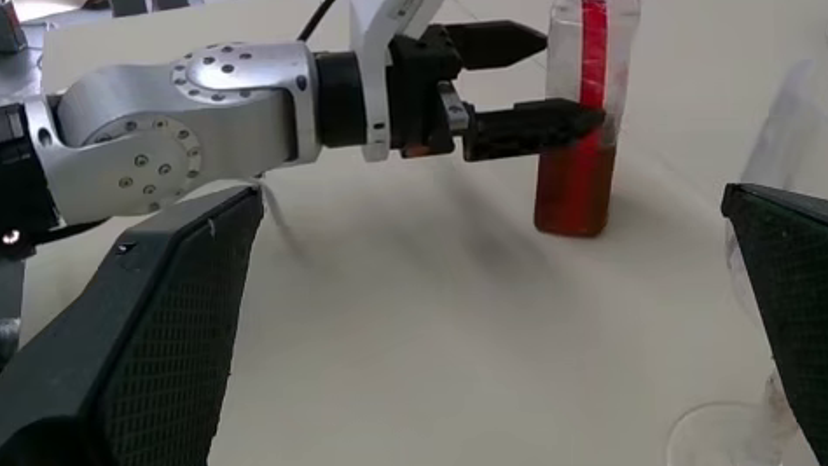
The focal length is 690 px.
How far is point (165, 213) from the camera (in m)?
0.09
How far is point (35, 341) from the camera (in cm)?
6.3
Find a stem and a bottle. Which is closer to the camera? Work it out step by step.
Stem: at (757, 461), depth ≈ 26.2 cm
Bottle: at (594, 16), depth ≈ 31.6 cm
Compare the depths: 26.2 < 31.6
Closer: stem
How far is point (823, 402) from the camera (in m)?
0.08
